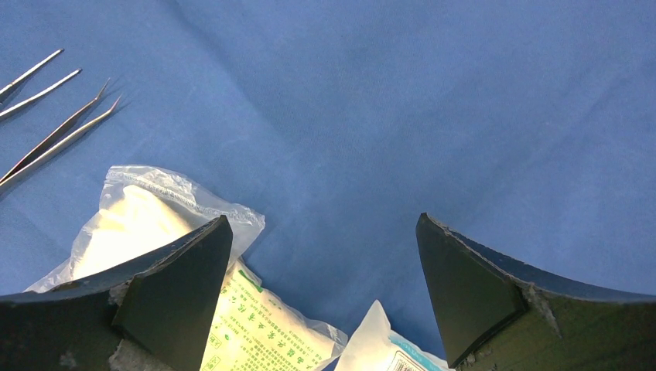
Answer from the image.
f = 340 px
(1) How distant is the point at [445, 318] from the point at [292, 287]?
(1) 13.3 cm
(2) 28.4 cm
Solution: (1)
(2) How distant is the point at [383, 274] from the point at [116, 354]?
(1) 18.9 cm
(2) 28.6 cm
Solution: (1)
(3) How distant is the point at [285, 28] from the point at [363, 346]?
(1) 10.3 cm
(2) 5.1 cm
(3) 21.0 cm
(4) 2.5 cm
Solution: (3)
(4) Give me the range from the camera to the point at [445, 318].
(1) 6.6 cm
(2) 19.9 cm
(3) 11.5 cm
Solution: (3)
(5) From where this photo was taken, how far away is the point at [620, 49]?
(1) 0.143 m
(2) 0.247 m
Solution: (2)
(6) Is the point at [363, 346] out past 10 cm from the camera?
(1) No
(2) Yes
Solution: (2)
